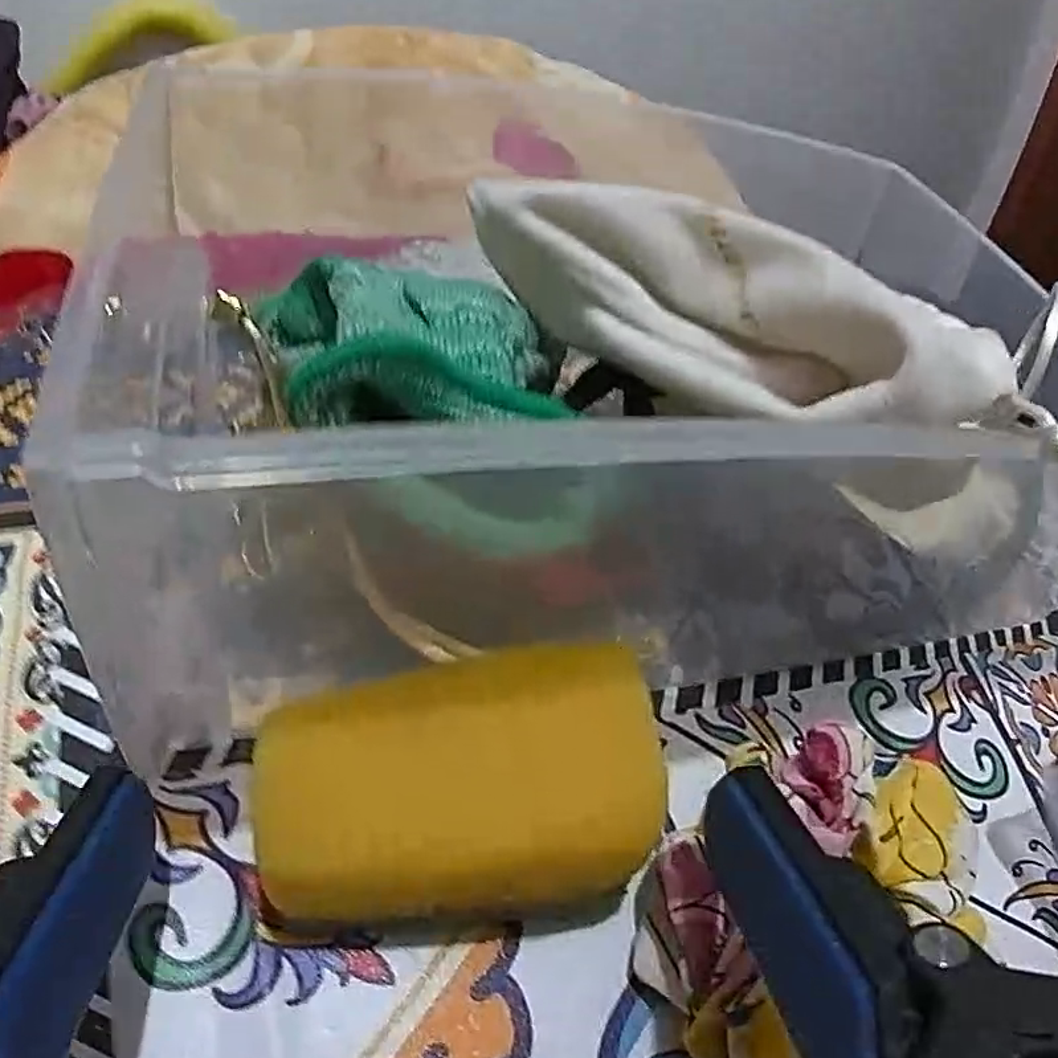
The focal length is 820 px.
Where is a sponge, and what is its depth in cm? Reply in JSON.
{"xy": [498, 784], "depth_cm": 11.2}
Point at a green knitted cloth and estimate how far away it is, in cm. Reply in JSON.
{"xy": [374, 342], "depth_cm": 11.6}
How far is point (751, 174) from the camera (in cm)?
23.3
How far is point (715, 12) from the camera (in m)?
1.32
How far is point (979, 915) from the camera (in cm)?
12.8
